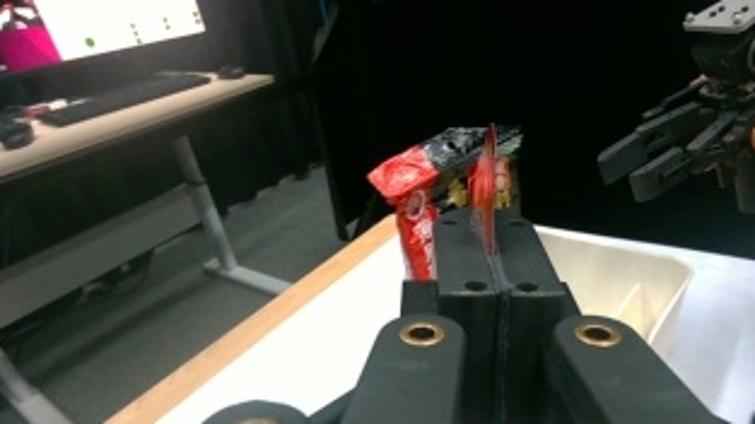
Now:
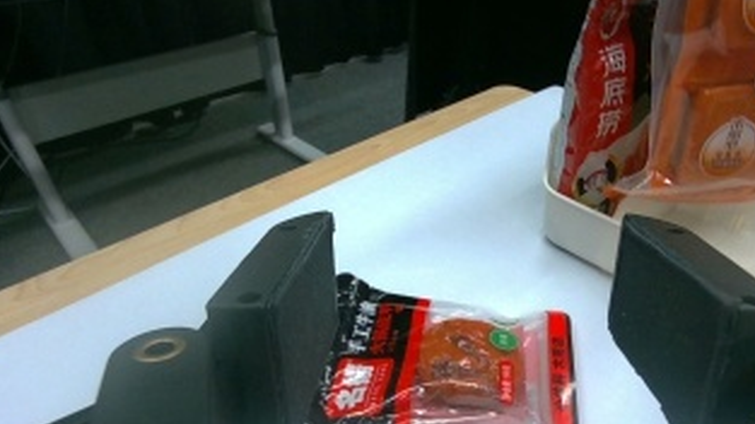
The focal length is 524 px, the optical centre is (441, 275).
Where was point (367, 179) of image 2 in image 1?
[284, 332]
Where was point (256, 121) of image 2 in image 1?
[201, 259]
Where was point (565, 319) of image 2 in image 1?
hidden
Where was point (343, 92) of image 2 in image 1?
[279, 213]
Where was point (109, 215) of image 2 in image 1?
[73, 382]
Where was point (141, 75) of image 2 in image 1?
[85, 247]
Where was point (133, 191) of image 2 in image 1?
[94, 353]
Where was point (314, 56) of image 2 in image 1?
[246, 187]
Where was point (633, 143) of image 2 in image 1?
hidden
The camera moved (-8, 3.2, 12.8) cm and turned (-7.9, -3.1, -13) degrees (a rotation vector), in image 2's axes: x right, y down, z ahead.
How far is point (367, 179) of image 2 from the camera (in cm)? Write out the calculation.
Same point in image 1: (284, 332)
Lens distortion: small
With the camera's turn undone = (284, 332) rotated by (7.9, 3.1, 13) degrees = (314, 227)
Shift in x = 314 - 367 = -53 px
Pixels from centre = 314 - 441 = -127 px
Depth = (focal length * move right - pixels from centre * move ahead) / shift = (524 * (-8) - (-127) * 12.8) / (-53) = (-4192 - (-1625.6)) / (-53) = -2566.4 / (-53) = 48.4 cm
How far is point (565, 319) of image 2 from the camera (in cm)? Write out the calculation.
Same point in image 1: hidden, so can't triangulate
Depth by eye ≈ 33.0 cm
